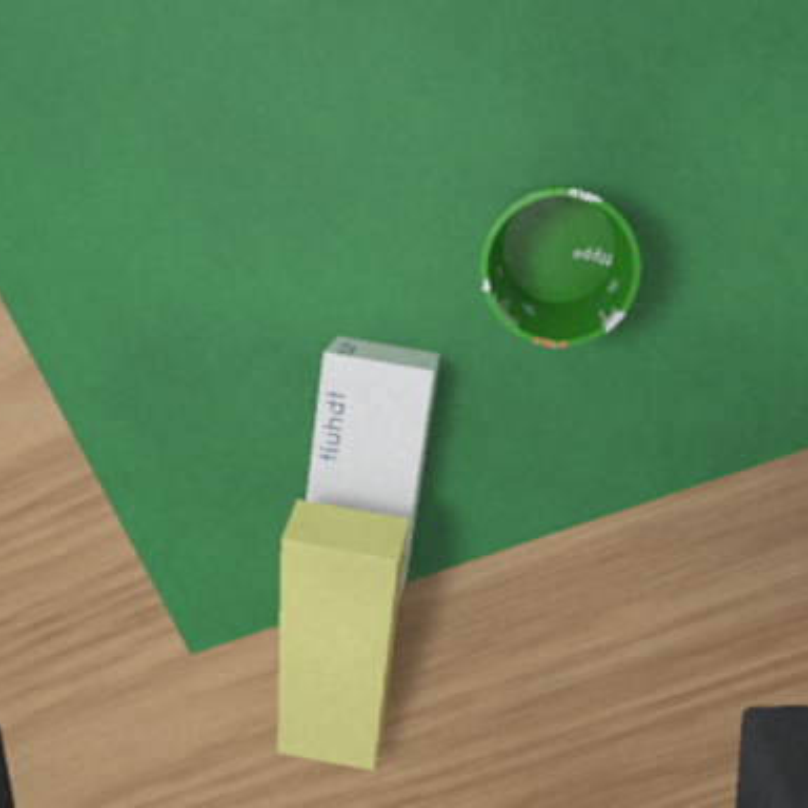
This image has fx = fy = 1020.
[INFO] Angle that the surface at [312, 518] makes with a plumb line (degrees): 19°
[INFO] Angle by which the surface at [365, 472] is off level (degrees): 0°
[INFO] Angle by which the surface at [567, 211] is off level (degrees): 0°
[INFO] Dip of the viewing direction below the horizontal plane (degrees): 71°
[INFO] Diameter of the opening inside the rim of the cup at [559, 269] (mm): 50 millimeters
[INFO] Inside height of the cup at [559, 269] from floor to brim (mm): 49 millimeters
